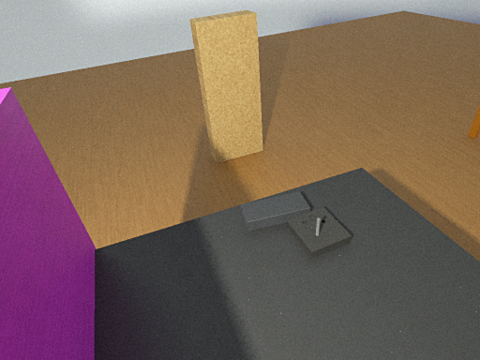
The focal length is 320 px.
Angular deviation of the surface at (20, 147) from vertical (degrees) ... 0
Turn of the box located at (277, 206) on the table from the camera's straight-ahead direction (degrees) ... 80
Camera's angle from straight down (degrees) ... 53
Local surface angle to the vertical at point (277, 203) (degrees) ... 90
